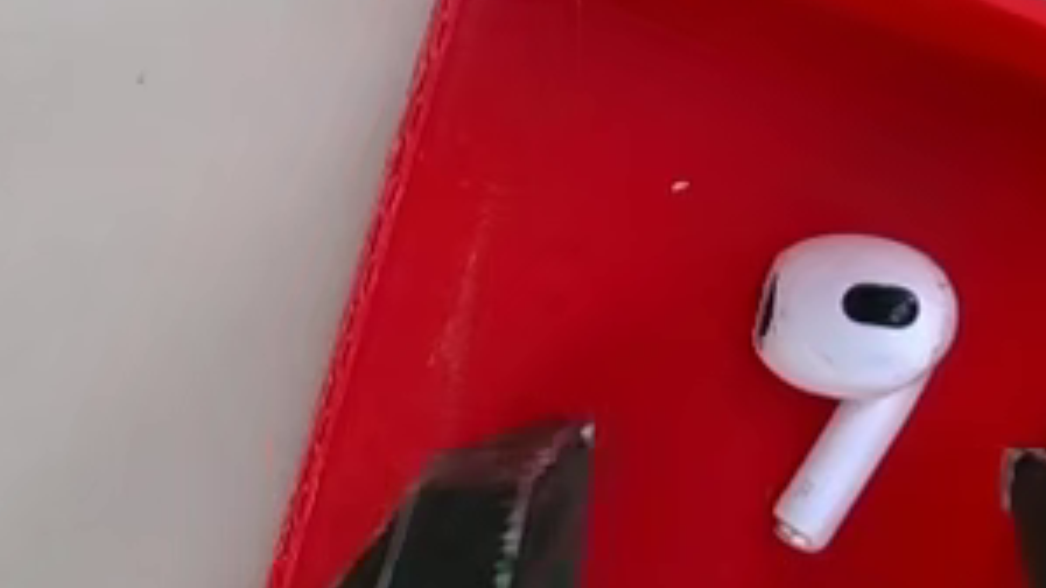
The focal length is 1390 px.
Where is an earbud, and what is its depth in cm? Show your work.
Location: (834, 351)
Opposite edges: (752, 338), (899, 425)
Size in pixels = √((899 − 752)² + (425 − 338)²) = 171 px
Real size ≈ 1.6 cm
Distance = focal length × real size ÷ size in pixels = 1390 × 1.6 ÷ 171 = 13.0 cm
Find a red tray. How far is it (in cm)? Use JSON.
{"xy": [547, 187], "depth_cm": 12.4}
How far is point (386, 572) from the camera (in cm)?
7.6
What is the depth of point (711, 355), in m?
0.131
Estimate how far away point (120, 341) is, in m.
0.121
